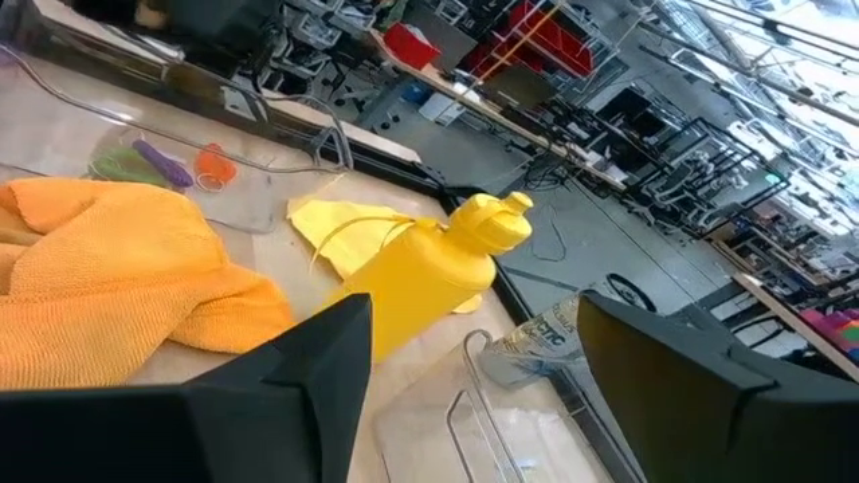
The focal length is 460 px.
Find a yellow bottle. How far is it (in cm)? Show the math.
Pixel: (431, 269)
Endpoints: (412, 225), (463, 300)
Apparent size = sqrt((463 - 412)^2 + (300 - 225)^2) = 91 px
Real size: about 6.6 cm
Distance from the camera = focal length * real size / apparent size = 460 * 6.6 / 91 = 33.4 cm
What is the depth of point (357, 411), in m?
0.097
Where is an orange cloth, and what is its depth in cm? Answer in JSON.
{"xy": [124, 282], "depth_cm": 26.3}
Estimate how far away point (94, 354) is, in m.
0.242
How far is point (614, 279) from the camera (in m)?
0.428
